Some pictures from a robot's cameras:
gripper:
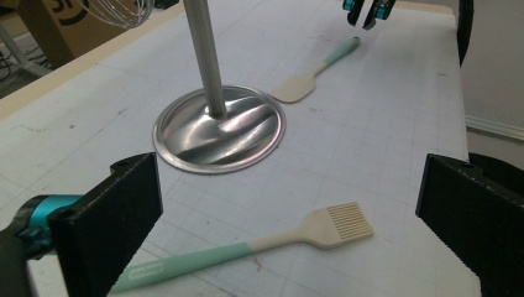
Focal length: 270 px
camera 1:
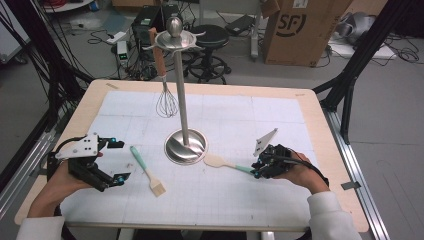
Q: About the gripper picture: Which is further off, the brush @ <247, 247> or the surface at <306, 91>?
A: surface at <306, 91>
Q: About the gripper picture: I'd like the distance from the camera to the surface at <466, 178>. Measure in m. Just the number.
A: 0.075
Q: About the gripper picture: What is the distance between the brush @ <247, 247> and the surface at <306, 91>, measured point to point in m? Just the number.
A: 0.212
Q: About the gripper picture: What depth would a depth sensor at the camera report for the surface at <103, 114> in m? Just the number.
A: 0.324
